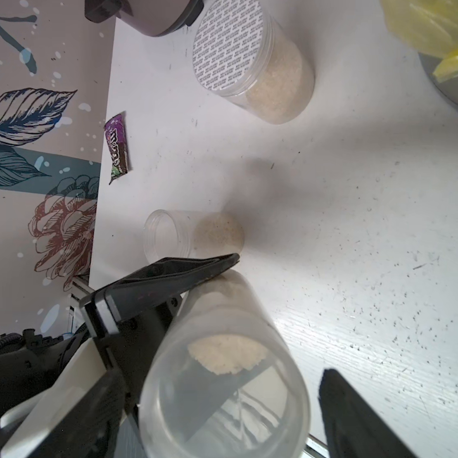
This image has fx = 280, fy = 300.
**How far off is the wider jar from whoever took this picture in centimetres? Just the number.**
24.4

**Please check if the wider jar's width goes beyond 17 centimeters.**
no

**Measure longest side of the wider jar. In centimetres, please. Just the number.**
13.9

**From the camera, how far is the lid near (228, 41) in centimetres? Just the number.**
25.5

